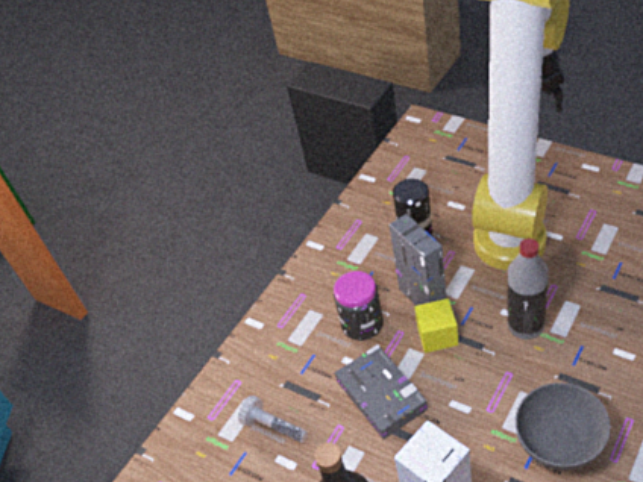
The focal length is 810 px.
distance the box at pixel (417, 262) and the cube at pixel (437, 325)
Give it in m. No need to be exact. ~0.1 m
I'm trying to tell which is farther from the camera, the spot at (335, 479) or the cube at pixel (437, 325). the cube at pixel (437, 325)
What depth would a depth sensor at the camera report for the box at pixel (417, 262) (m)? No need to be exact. ~1.3 m
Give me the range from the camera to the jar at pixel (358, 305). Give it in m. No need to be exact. ~1.3 m
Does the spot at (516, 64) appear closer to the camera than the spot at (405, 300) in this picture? yes
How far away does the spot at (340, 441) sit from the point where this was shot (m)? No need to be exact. ~1.3 m
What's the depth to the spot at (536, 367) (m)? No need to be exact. ~1.3 m
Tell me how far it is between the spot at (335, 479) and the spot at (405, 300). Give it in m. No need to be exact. ~0.5 m
